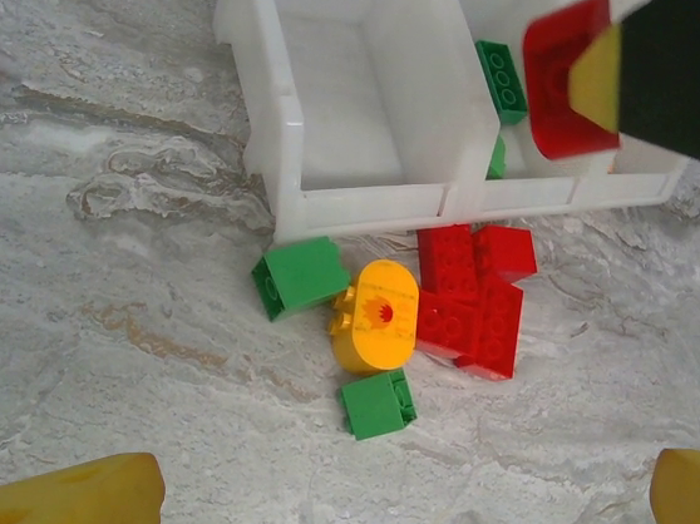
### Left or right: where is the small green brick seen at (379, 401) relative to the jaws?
left

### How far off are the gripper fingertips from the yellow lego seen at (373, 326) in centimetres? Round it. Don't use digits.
eighteen centimetres

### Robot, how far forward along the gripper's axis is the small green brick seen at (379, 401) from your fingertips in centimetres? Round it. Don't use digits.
fifteen centimetres

